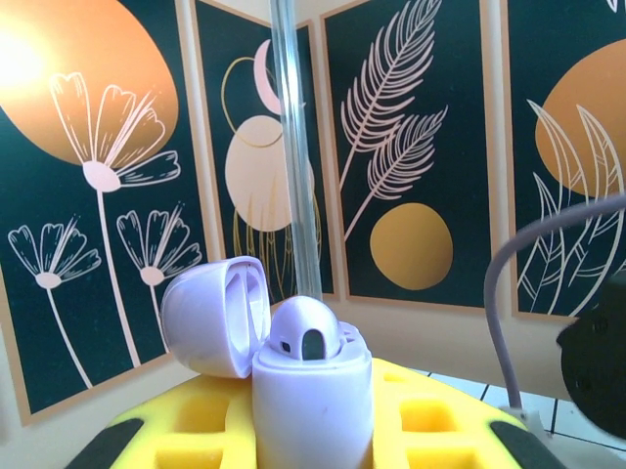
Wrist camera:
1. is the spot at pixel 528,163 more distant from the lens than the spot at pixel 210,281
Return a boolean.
true
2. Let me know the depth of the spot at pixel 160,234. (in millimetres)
640 mm
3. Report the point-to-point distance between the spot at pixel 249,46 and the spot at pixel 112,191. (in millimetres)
436 mm
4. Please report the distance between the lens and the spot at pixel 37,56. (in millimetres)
498 mm
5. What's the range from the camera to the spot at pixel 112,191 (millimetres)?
576 mm
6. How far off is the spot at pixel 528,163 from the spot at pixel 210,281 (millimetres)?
704 mm
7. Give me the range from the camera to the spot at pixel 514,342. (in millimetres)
698 mm
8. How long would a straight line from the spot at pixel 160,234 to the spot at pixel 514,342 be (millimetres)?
651 mm
